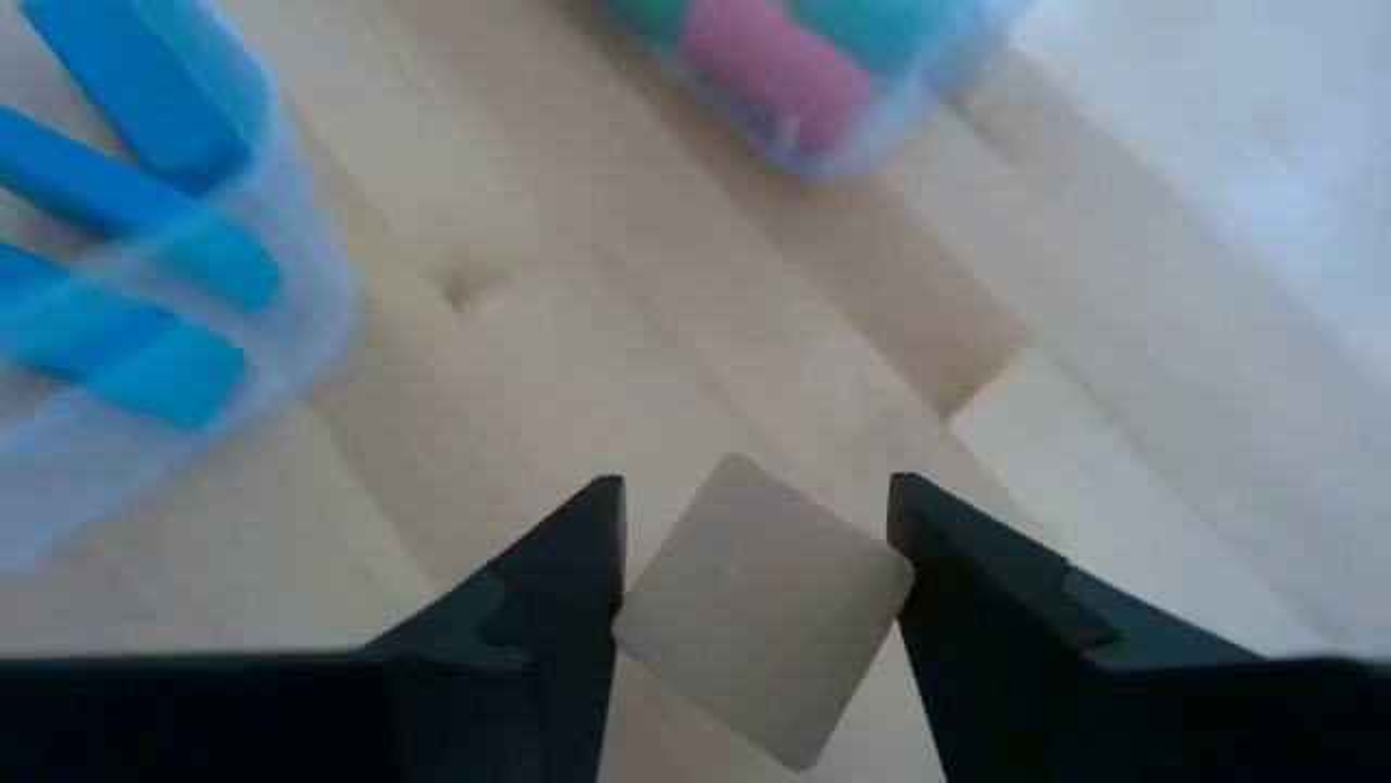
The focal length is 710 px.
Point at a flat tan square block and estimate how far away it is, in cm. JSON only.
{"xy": [761, 610], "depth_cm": 9.0}
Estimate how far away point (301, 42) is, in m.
0.24
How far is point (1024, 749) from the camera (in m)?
0.07
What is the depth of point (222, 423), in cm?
18.4
